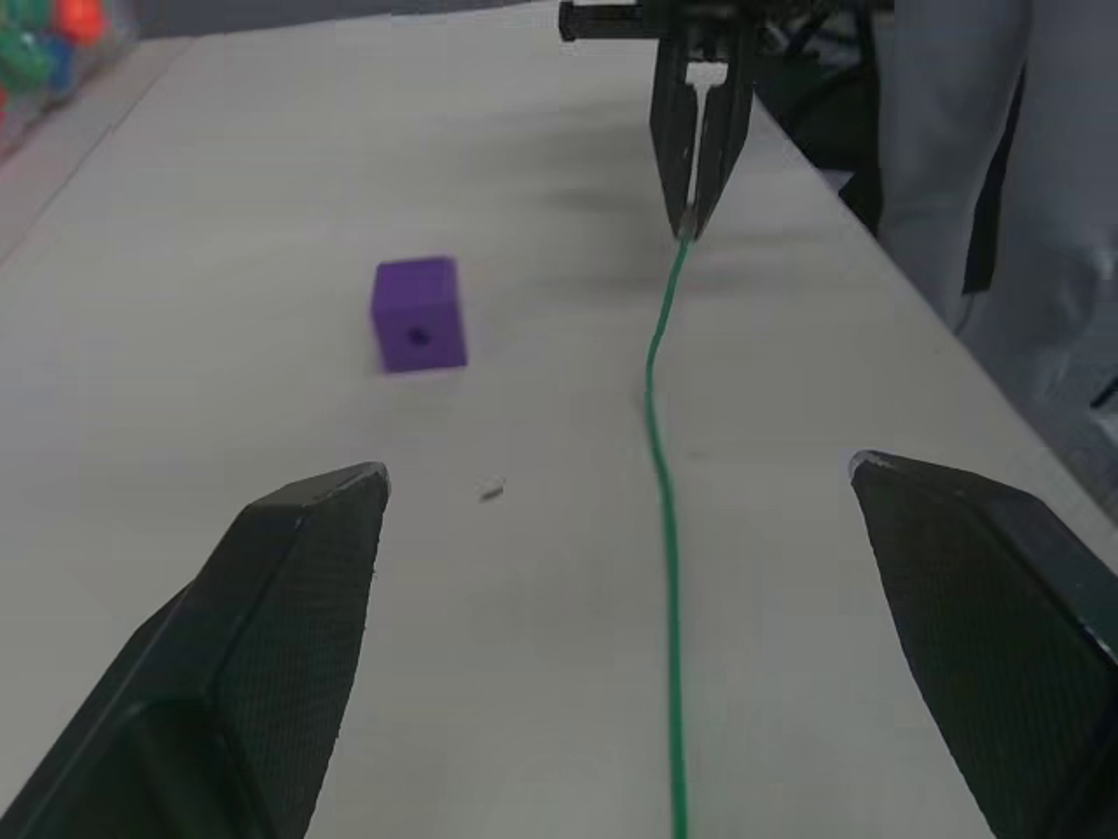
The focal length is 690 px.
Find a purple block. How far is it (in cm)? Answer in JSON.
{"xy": [416, 313], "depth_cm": 24.3}
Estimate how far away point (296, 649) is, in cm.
6.8
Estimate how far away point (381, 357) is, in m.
0.27
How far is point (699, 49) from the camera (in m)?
0.24
